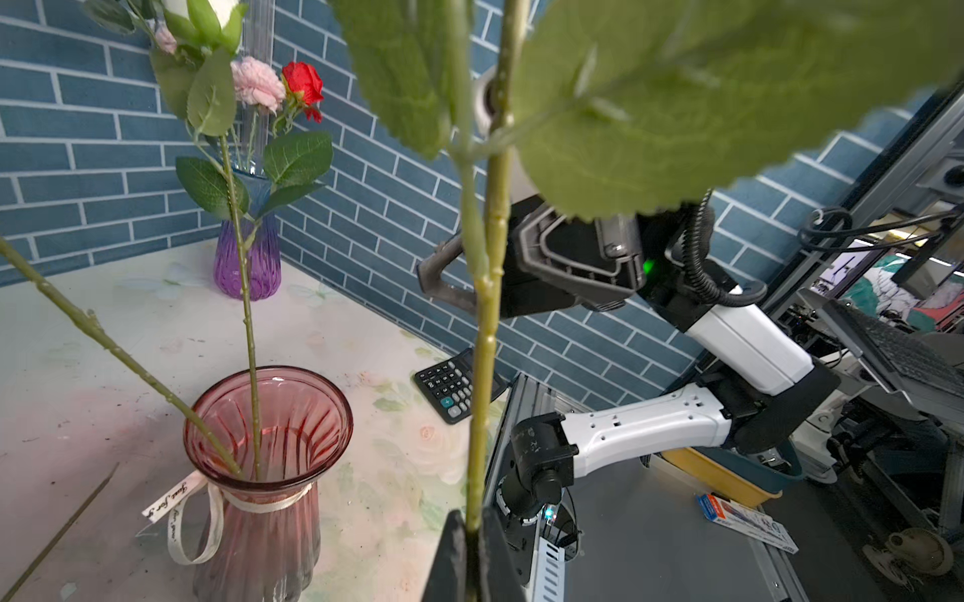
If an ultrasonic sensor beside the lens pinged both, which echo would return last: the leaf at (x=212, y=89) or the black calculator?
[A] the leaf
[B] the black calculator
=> [B]
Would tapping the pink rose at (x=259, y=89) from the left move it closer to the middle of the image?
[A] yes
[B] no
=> [A]
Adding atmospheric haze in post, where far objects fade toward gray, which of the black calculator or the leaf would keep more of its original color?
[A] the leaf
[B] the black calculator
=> [A]
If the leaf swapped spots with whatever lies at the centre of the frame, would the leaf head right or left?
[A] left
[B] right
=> [B]
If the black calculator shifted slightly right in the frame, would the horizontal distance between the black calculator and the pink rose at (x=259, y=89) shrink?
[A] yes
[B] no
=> [B]
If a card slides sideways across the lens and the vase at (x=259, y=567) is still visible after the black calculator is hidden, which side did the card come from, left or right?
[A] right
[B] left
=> [A]
